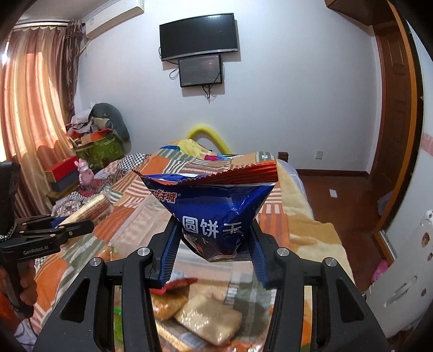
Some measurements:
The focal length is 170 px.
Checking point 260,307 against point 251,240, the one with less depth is point 251,240.
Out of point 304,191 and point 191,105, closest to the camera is point 304,191.
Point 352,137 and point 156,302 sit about 212.1 centimeters from each other.
